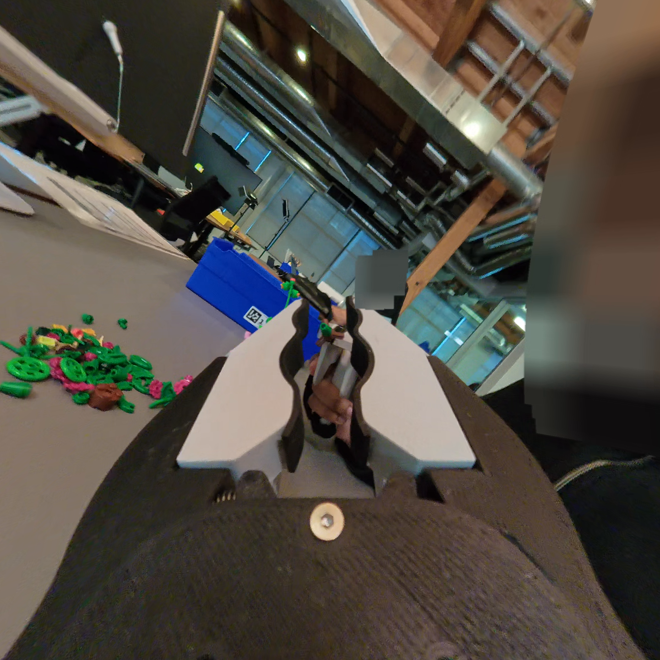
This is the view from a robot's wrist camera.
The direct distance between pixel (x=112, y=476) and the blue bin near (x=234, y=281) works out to 49 centimetres.
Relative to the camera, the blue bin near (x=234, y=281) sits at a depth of 52 centimetres.
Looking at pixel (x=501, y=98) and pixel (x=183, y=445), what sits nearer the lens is pixel (x=183, y=445).
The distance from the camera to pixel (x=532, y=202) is 229 centimetres.
